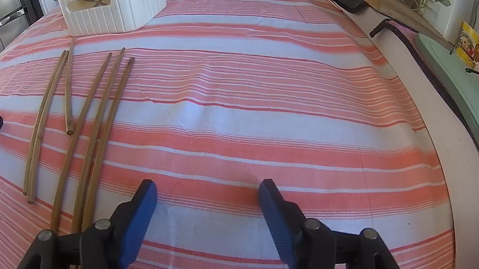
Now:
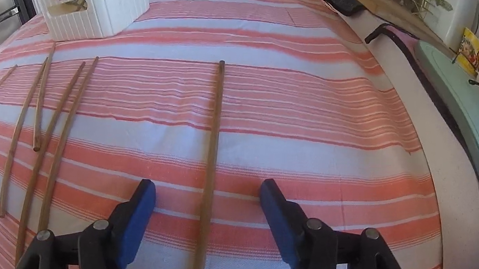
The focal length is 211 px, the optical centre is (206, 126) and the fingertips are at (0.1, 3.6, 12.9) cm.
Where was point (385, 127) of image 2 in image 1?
[392, 108]
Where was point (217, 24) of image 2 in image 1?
[236, 20]
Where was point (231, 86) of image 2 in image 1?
[257, 72]
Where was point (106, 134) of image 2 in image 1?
[145, 115]
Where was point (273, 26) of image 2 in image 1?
[286, 22]
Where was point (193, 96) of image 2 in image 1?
[223, 81]
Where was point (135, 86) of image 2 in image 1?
[167, 73]
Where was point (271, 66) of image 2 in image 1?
[290, 57]
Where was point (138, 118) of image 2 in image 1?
[175, 100]
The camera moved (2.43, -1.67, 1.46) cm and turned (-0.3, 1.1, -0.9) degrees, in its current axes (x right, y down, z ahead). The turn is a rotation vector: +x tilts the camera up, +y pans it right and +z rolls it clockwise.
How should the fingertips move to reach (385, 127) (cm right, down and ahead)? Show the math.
In image 1: (392, 108)
Lens distortion: too large to triangulate
Depth ≈ 13.5 cm
Right of the camera ≈ 15.6 cm
Down from the camera ≈ 0.0 cm
From the fingertips = (right, down, depth) - fingertips = (15.6, 0.0, 13.5) - (0.1, 3.6, 12.9) = (15.5, -3.6, 0.6) cm
Between the fingers? no
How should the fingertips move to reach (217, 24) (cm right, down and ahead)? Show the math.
In image 1: (236, 20)
Lens distortion: too large to triangulate
Depth ≈ 25.5 cm
Right of the camera ≈ 1.5 cm
Down from the camera ≈ -13.6 cm
From the fingertips = (right, down, depth) - fingertips = (1.5, -13.6, 25.5) - (0.1, 3.6, 12.9) = (1.4, -17.2, 12.6) cm
Between the fingers? no
